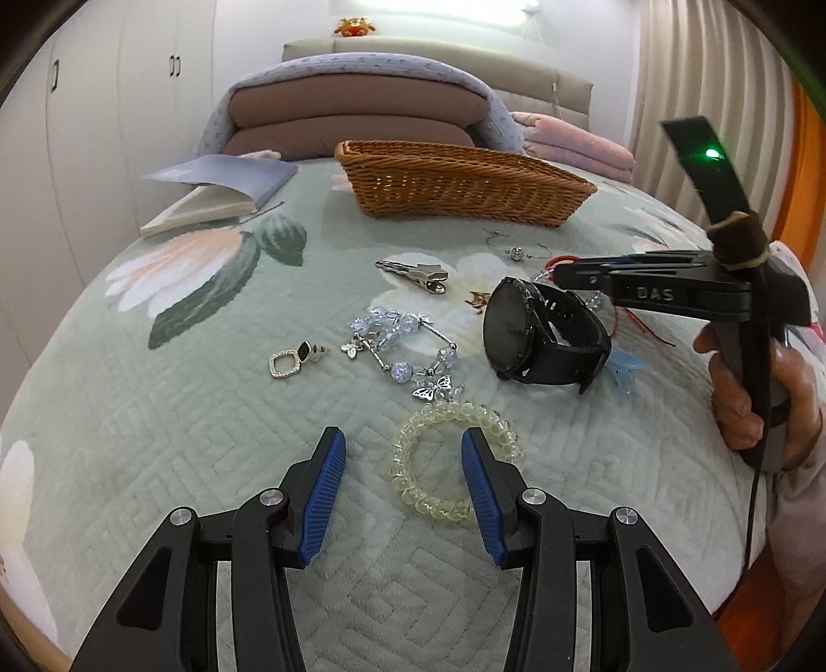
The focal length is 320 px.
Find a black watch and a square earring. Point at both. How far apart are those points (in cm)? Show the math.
Black watch: pixel (537, 336), depth: about 12.5 cm
Square earring: pixel (289, 360), depth: about 14.7 cm
Gap in the image plane: about 11.1 cm
Depth gap = 14.7 - 12.5 = 2.2 cm
Straight-line distance = sqrt(gap in the image plane^2 + depth gap^2) = sqrt(11.1^2 + 2.2^2) = 11.3 cm
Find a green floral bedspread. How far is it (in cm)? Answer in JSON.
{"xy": [155, 414], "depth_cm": 11.5}
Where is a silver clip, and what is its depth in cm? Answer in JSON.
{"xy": [413, 272], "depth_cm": 20.1}
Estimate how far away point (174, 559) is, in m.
0.047
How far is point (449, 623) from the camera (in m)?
0.073
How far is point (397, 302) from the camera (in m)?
0.186
